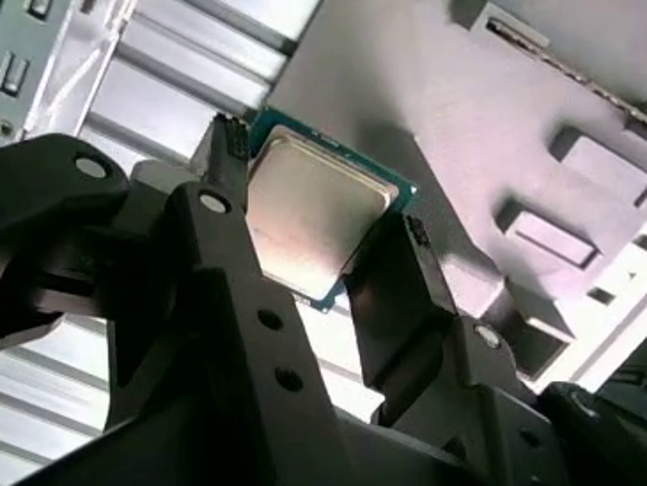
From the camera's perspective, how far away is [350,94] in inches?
14.00

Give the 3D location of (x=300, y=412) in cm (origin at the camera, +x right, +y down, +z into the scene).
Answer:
(-0.3, 1.8, 7.6)

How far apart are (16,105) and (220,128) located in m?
0.07

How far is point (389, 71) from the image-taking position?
1.155 feet

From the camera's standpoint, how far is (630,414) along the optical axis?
1457 millimetres

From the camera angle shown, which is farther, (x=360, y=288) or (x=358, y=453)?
(x=360, y=288)

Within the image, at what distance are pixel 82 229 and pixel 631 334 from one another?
420 millimetres

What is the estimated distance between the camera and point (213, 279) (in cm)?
9.1

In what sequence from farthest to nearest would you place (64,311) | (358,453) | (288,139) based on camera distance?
(288,139), (64,311), (358,453)

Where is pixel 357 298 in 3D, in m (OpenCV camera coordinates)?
(0.007, 0.012, 0.152)

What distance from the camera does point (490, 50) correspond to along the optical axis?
0.35 m

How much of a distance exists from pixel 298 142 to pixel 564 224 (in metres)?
0.29

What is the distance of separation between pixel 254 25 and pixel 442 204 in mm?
135

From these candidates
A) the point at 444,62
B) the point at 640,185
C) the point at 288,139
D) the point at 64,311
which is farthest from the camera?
the point at 640,185

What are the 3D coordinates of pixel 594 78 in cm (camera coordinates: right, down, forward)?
(13.5, -8.2, 36.4)

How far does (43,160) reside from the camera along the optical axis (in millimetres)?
101

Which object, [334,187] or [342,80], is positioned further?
[342,80]

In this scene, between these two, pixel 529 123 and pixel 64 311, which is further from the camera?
pixel 529 123

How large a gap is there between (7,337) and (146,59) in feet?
0.89

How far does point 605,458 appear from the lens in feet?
0.36

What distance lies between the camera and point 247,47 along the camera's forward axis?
1.135 feet

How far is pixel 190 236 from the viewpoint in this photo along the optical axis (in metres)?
0.10
